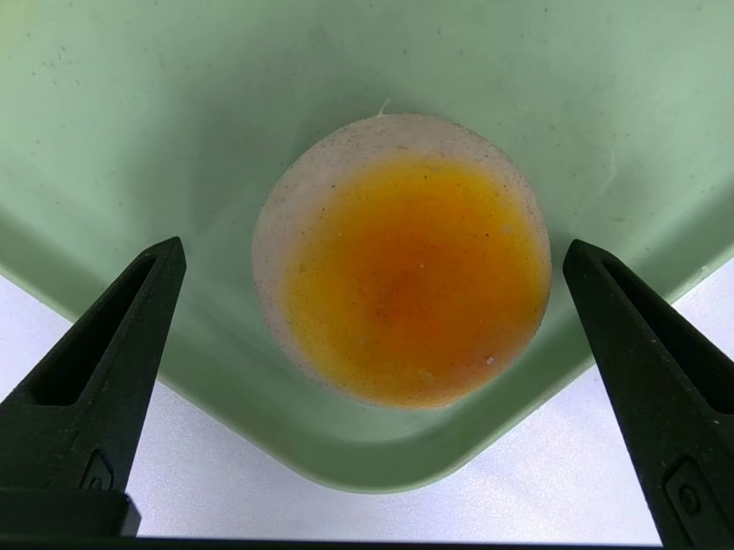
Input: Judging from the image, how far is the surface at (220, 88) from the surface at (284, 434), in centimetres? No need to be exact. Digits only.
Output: 10
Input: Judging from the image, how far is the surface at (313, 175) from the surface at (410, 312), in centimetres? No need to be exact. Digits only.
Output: 3
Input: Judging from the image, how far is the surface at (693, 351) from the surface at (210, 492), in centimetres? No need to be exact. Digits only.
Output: 14
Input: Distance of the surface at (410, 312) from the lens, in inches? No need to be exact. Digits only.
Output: 4
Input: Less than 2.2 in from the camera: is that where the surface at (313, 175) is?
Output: No
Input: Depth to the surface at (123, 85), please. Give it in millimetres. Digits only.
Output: 109
